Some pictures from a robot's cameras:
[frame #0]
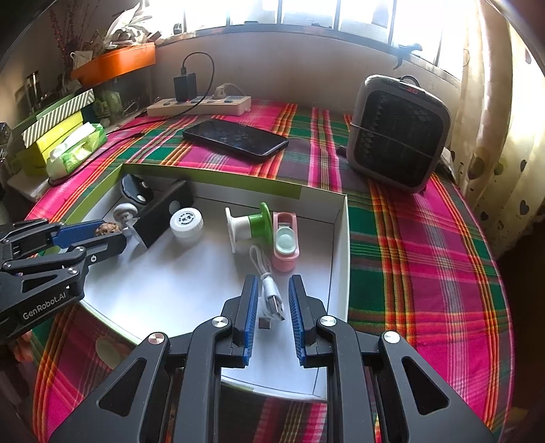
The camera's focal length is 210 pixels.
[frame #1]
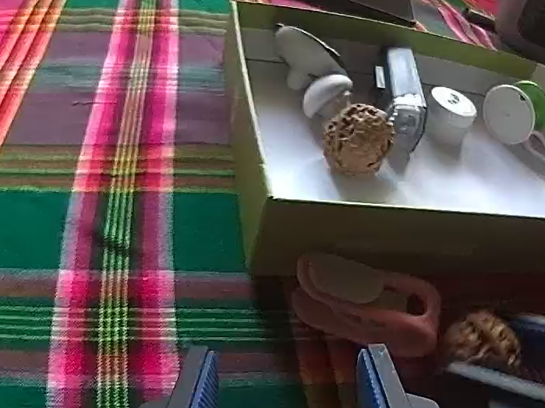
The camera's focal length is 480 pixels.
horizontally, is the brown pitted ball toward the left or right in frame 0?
left
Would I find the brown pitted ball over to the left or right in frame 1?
right
